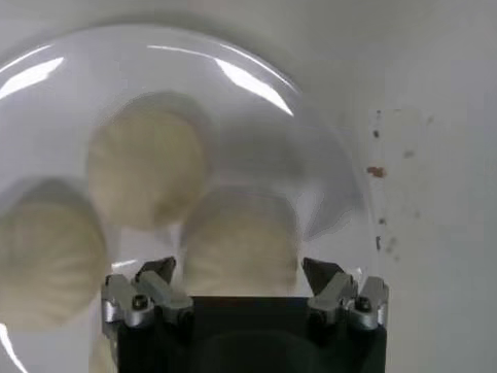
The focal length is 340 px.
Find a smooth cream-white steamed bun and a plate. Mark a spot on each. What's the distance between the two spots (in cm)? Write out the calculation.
Smooth cream-white steamed bun: pixel (36, 263), depth ≈ 21.2 cm
Plate: pixel (4, 144), depth ≈ 22.2 cm
Gap across the image ≈ 8.1 cm
Depth gap = 22.2 - 21.2 = 1.0 cm
Total distance = sqrt(gap across the image^2 + depth gap^2) = sqrt(8.1^2 + 1.0^2) = 8.2 cm
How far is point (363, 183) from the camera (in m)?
0.261
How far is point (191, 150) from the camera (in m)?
0.235
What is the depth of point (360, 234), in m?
0.245
